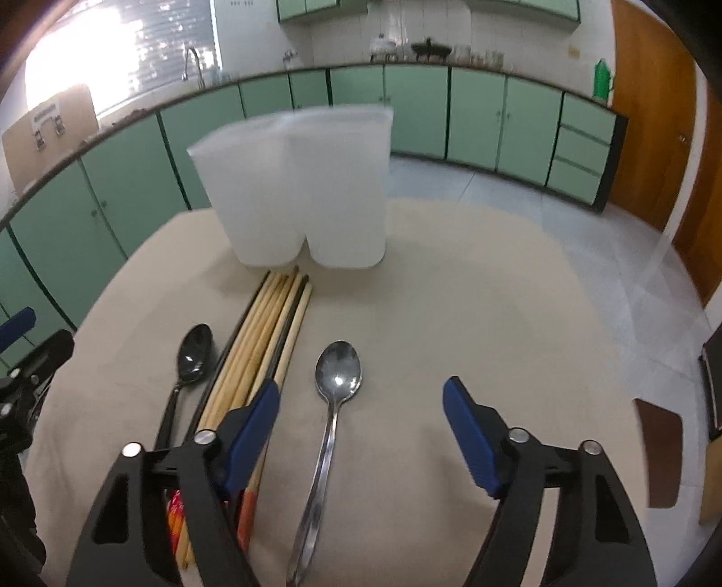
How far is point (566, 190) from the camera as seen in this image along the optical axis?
4.377 feet

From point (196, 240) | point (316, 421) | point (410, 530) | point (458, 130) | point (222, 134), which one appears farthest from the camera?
point (458, 130)

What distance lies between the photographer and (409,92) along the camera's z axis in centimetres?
143.4

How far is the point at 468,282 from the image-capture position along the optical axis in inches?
8.29

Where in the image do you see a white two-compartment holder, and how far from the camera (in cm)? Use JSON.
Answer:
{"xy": [302, 190], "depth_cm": 17.5}

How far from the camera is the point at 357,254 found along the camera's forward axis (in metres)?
0.217

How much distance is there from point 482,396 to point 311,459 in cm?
10.4

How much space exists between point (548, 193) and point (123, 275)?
208.7 centimetres

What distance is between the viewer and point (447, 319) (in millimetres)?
187

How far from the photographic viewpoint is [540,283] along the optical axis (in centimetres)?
20.5

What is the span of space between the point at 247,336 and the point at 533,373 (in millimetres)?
196

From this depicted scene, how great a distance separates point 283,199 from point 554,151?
6.083 feet

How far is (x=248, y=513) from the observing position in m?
0.107

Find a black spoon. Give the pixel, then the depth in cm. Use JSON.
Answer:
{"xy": [189, 366], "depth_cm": 16.1}

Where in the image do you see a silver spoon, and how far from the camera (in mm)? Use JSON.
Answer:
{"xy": [329, 416], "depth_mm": 146}

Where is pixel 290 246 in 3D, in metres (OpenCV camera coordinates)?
(-0.061, -0.052, 0.230)

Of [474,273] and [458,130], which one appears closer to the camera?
[474,273]

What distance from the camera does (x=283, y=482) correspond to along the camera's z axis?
121 mm

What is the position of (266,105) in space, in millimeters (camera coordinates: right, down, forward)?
(-569, -1205, 1264)

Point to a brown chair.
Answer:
(659, 447)

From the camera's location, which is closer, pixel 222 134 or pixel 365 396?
pixel 365 396
